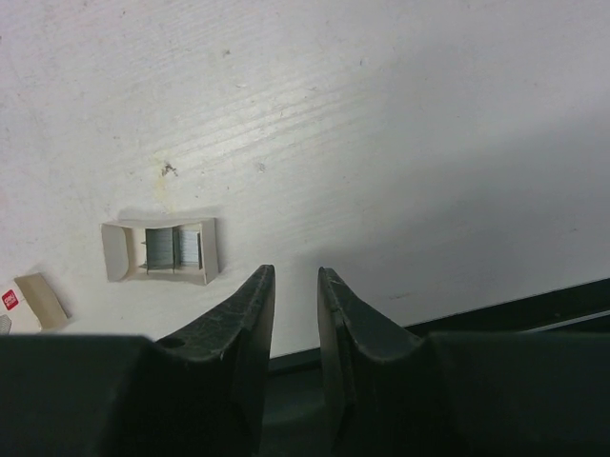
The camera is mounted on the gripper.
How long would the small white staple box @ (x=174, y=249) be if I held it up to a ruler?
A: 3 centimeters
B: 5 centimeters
B
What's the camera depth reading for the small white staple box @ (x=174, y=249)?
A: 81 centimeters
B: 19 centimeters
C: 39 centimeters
B
